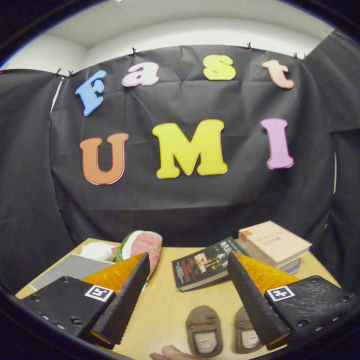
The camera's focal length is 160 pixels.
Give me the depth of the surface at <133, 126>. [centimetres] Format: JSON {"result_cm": 83.6}
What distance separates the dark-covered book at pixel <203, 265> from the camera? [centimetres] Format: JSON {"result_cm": 46.6}
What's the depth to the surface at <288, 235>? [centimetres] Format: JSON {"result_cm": 46.7}
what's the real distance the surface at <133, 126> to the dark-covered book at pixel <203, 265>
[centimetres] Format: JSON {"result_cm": 84.3}
